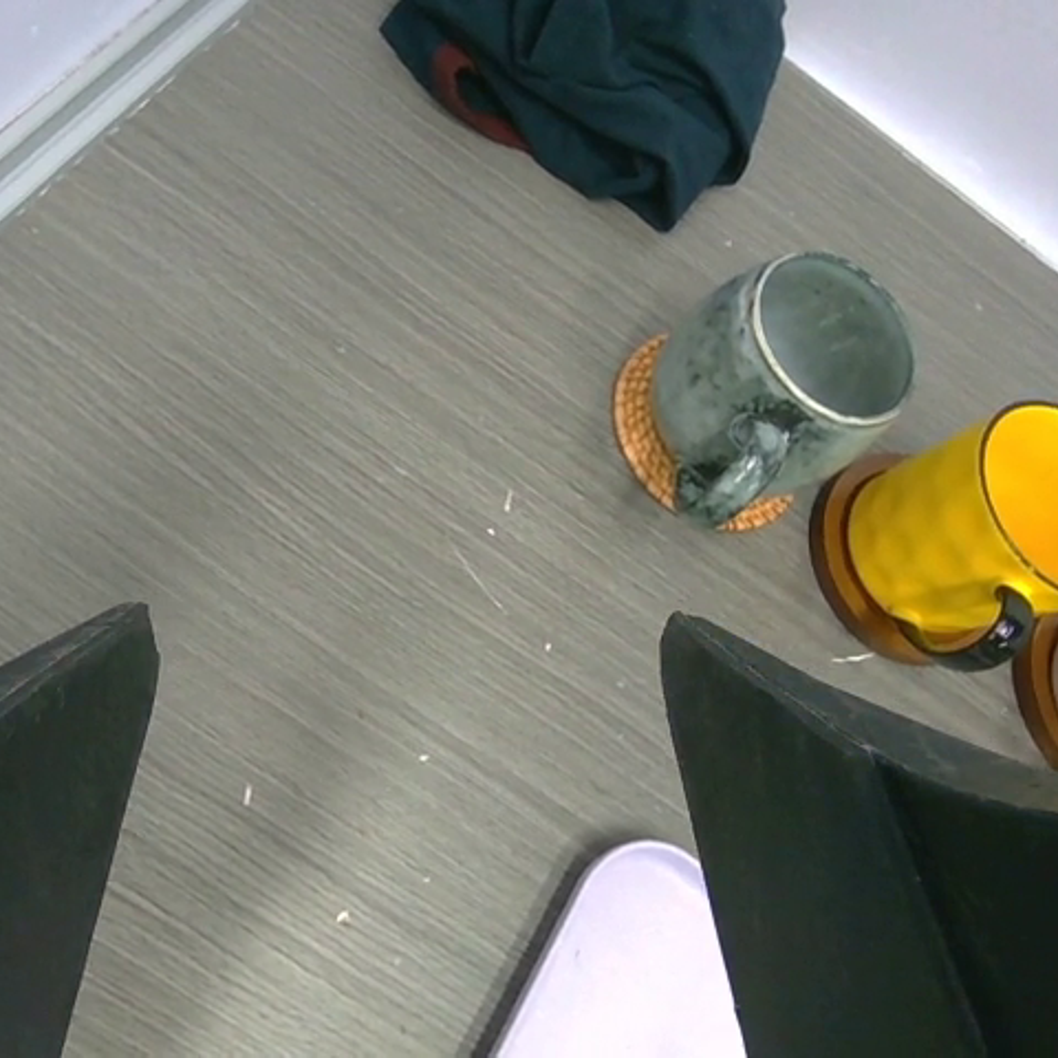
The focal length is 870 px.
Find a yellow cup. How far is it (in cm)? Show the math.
Pixel: (951, 505)
Endpoints: (967, 431), (1009, 593)
Size in the image = sqrt((1009 - 967)**2 + (593 - 431)**2) = 167 px
Physical size ~ 6.8 cm
Distance from the camera = focal length * physical size / size in the image = 870 * 6.8 / 167 = 35.4 cm
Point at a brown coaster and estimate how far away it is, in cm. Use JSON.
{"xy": [646, 452], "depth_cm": 41.0}
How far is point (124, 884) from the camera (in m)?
0.30
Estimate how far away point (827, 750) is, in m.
0.09
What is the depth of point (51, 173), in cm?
37.3
